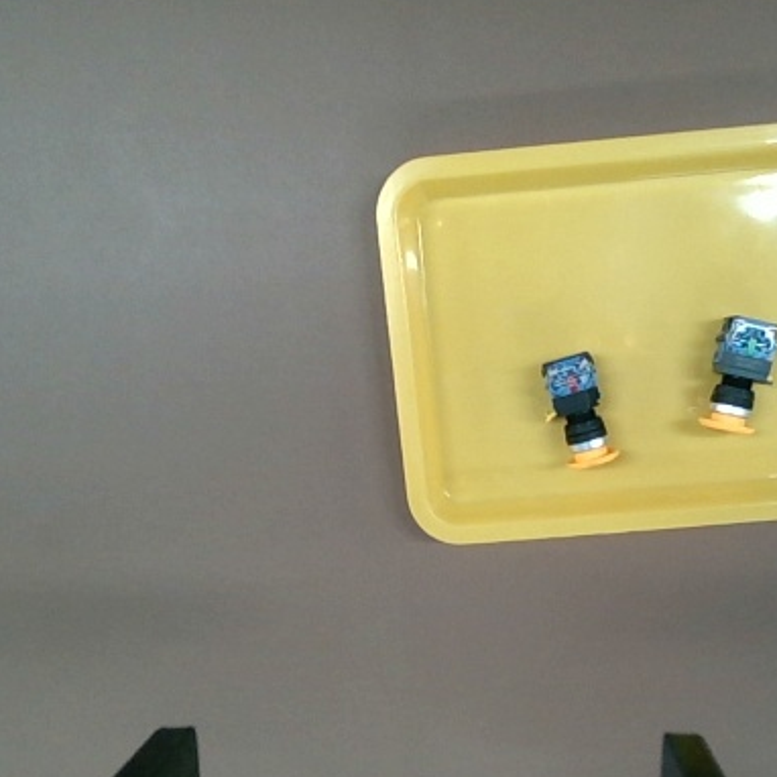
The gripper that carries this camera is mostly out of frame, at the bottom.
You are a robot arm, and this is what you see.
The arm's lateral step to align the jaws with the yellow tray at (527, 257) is 4.2 cm to the right.
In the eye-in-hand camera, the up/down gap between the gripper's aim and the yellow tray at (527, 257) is 15.9 cm up.
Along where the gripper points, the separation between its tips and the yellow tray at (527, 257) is 40.8 cm.
